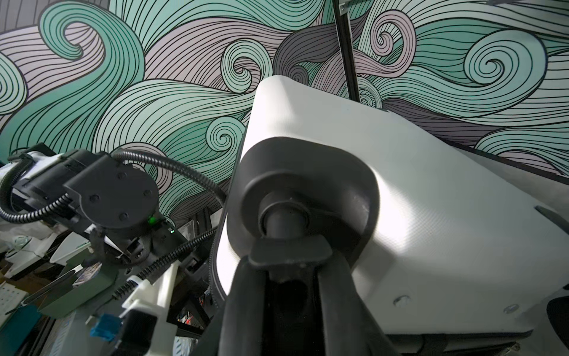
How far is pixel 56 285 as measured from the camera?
25.10 inches

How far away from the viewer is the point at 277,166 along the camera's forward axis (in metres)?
0.102

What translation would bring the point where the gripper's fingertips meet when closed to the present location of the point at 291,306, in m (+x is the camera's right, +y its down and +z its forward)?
(0.000, -0.009, -0.027)

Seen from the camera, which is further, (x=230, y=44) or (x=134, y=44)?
(x=230, y=44)

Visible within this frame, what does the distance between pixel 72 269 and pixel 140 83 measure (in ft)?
2.115

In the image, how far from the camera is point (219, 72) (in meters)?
0.598

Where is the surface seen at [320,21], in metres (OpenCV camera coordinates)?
(0.102, -0.480, 0.661)

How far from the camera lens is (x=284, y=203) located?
0.310 feet

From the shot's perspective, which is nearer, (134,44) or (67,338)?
(134,44)

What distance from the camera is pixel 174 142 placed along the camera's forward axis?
2.067 ft

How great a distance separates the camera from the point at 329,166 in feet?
0.360

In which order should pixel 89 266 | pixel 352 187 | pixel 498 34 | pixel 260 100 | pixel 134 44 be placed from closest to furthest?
pixel 352 187
pixel 260 100
pixel 498 34
pixel 134 44
pixel 89 266

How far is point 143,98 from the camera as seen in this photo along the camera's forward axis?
547mm

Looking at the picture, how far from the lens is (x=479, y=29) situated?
0.419 meters

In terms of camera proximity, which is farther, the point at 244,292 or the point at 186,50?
the point at 186,50

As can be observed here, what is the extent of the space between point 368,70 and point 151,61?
67.3 centimetres

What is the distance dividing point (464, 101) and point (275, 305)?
668 mm

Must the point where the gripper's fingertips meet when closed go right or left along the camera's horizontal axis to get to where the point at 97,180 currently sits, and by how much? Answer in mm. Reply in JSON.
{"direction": "left", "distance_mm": 176}

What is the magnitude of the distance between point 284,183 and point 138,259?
0.760 ft

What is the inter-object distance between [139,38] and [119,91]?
13.5 cm

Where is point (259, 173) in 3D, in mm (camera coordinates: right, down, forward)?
(-15, -1, 102)

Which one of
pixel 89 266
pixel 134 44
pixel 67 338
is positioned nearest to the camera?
pixel 134 44

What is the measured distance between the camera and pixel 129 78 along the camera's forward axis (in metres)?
0.516

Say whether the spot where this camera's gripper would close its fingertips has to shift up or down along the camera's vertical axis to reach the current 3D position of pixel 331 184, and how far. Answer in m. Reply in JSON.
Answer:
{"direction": "up", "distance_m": 0.047}

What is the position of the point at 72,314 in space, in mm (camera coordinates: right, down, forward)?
(-670, 397, 615)

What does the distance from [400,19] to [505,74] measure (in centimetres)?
27.5

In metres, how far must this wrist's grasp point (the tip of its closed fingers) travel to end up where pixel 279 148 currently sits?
0.068
